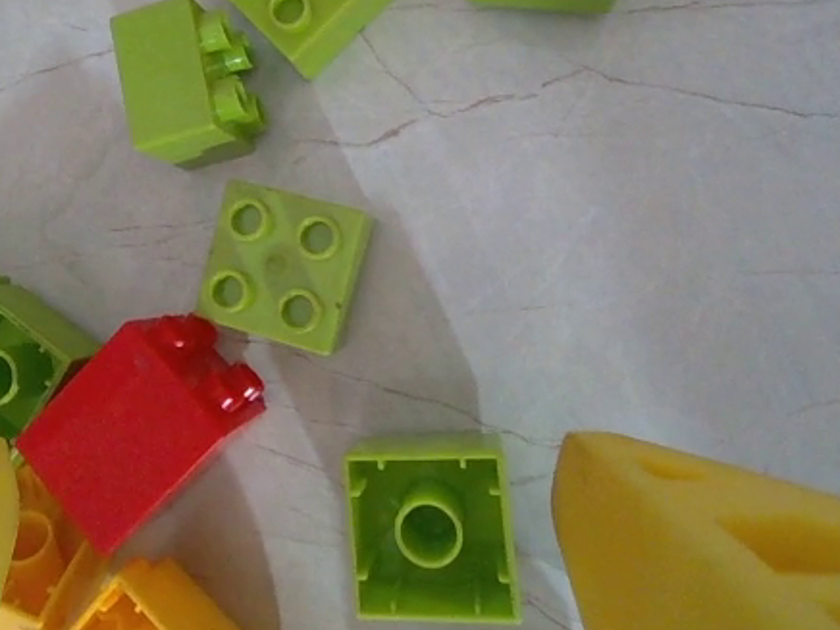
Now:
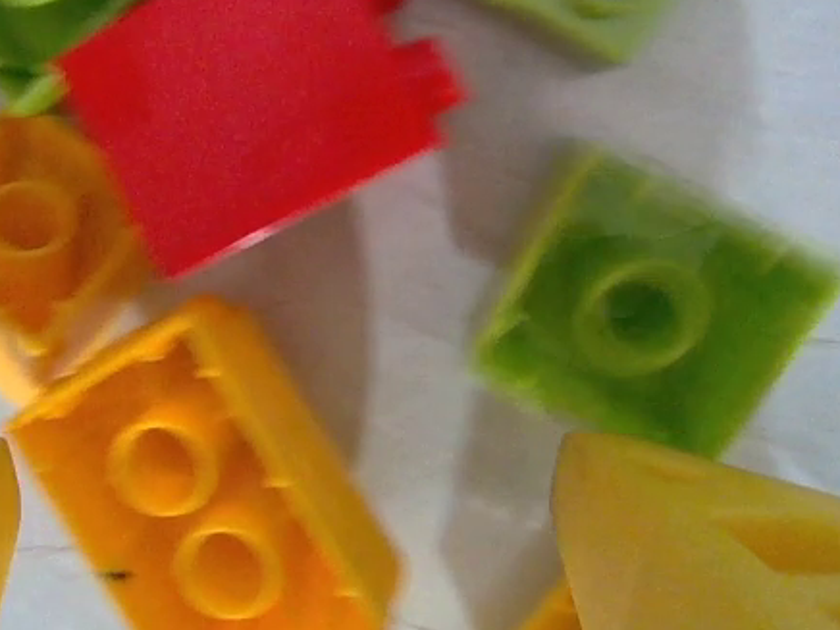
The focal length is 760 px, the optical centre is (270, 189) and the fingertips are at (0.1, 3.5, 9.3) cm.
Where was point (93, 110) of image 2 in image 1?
[45, 466]
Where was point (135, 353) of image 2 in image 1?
[94, 609]
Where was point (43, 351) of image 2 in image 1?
[42, 624]
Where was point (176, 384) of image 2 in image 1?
[129, 624]
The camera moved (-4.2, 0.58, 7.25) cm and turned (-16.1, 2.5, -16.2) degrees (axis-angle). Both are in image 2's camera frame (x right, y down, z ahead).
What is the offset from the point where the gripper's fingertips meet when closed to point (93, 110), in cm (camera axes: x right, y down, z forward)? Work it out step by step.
Same point in image 1: (45, 466)
Lens distortion: small
With the camera's turn undone = (45, 466) rotated by (16.1, -2.5, 16.2) degrees = (-17, 172)
Disparity in x = -17 - 93 = -110 px
Pixels from centre = -17 - 270 = -287 px
Depth = (focal length * move right - pixels from centre * move ahead) / disparity = (760 * (-4.2) - (-287) * 7.25) / (-110) = (-3192 - (-2080.75)) / (-110) = -1111.25 / (-110) = 10.1 cm
Right of the camera = (x - centre x) * depth / focal length = (93 - 270) * 10.1 / 760 = -2.4 cm
Down from the camera = (y - centre y) * depth / focal length = (110 - 189) * 10.1 / 760 = -1.0 cm
From the fingertips = (right, down, depth) - fingertips = (-2.4, -1.0, 10.1) - (0.1, 3.5, 9.3) = (-2.5, -4.5, 0.8) cm
Would closing now pinch that exact spot? no
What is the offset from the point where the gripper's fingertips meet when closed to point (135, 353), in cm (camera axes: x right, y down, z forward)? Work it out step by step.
Same point in image 1: (94, 609)
Lens distortion: small
With the camera's turn undone = (94, 609) rotated by (16.1, -2.5, 16.2) degrees = (4, 306)
Disparity in x = 4 - 135 = -131 px
Pixels from centre = 4 - 270 = -266 px
Depth = (focal length * move right - pixels from centre * move ahead) / disparity = (760 * (-4.2) - (-266) * 7.25) / (-131) = (-3192 - (-1928.5)) / (-131) = -1263.5 / (-131) = 9.6 cm
Right of the camera = (x - centre x) * depth / focal length = (135 - 270) * 9.6 / 760 = -1.7 cm
Down from the camera = (y - centre y) * depth / focal length = (353 - 189) * 9.6 / 760 = 2.1 cm
From the fingertips = (right, down, depth) - fingertips = (-1.7, 2.1, 9.6) - (0.1, 3.5, 9.3) = (-1.8, -1.4, 0.3) cm
Would closing now pinch that exact spot? maybe
